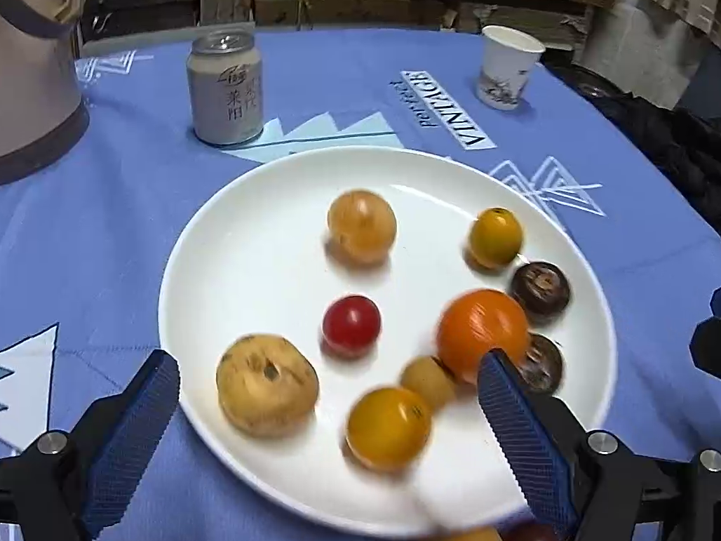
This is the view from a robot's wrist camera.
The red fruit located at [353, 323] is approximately 3 centimetres in width.
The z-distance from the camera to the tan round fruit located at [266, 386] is 17 centimetres.
